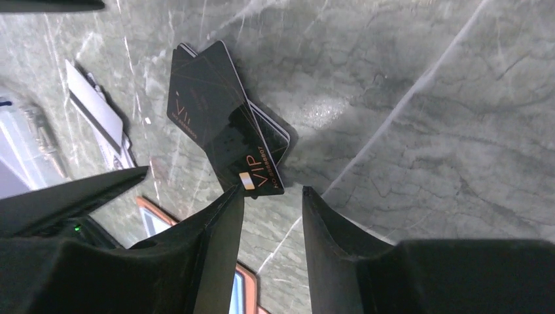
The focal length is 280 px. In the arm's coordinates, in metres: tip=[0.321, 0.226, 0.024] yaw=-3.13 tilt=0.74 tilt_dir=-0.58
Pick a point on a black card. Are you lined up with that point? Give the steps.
Black card: at (209, 110)
Going straight down, the gripper lands at: (283, 183)
Error right in the picture ≈ -0.051 m
Error up in the picture ≈ 0.033 m
Picture right, in the arm's axes = (cos(yaw), sin(yaw)) = (cos(-3.13), sin(-3.13)) = (-1.000, -0.012)
Picture up, in the arm's axes = (-sin(yaw), cos(yaw)) = (0.012, -1.000)
Move = error right × picture right + error up × picture up = -0.051 × (-1.000, -0.012) + 0.033 × (0.012, -1.000) = (0.051, -0.032) m
New position = tip + move = (0.321, 0.226) + (0.051, -0.032) = (0.372, 0.194) m
Distance to move = √(0.051² + (-0.032)²) = 0.060 m
Lined up (within 0.02 m)? 0.060 ≥ 0.02, so no
